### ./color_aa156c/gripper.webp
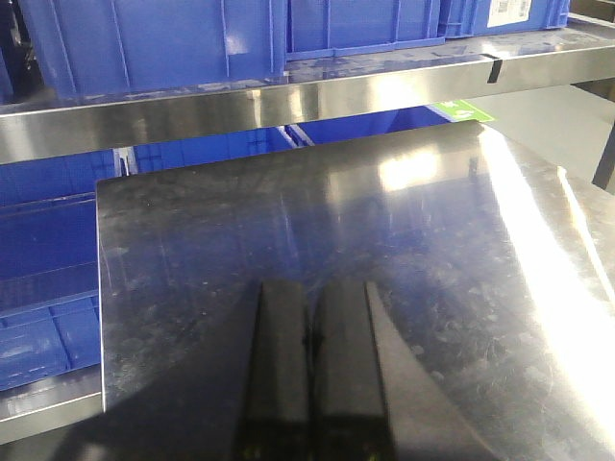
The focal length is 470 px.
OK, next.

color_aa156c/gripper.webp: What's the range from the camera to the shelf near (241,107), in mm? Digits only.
608

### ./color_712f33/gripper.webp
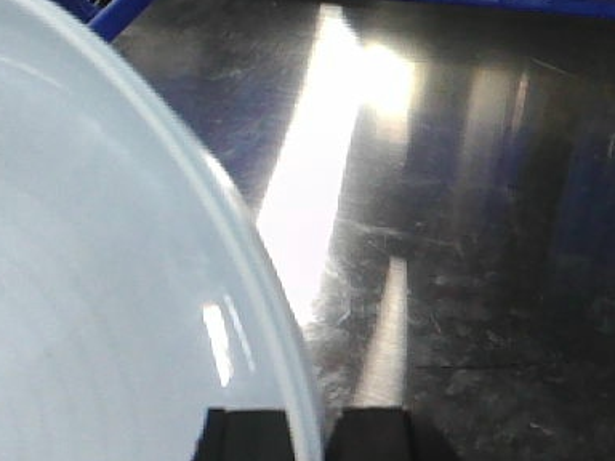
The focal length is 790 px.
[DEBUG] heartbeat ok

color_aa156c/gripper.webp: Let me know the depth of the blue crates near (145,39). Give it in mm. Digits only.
575

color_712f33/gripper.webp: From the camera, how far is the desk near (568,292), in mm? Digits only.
422

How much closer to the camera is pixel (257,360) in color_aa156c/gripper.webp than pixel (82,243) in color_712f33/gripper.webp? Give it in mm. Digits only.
67

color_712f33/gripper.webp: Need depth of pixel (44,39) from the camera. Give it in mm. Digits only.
127

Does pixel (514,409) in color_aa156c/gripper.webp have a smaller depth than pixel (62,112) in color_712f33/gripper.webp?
no

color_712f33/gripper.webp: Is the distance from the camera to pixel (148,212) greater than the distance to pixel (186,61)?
no

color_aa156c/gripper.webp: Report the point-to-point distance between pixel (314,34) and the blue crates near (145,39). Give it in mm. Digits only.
279

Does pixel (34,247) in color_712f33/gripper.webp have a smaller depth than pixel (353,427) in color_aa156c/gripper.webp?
no

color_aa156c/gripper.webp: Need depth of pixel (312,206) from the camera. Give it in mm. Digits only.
546

